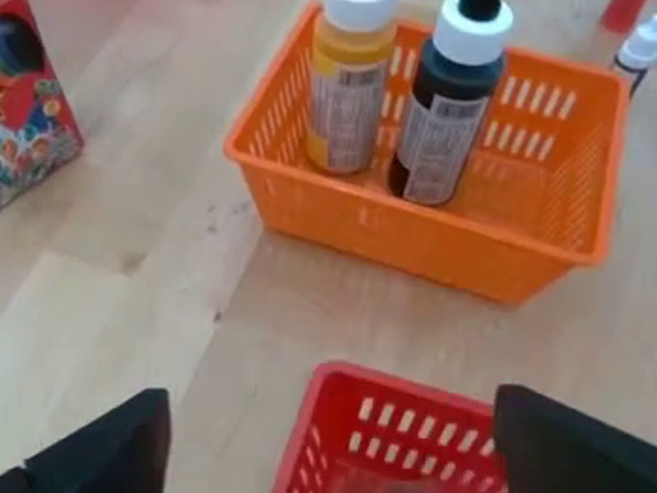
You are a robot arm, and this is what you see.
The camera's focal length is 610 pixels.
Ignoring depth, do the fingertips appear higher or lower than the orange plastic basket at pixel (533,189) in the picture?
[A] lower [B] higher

[A] lower

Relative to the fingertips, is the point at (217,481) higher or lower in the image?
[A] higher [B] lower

[B] lower

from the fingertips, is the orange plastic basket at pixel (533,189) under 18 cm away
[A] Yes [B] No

[B] No

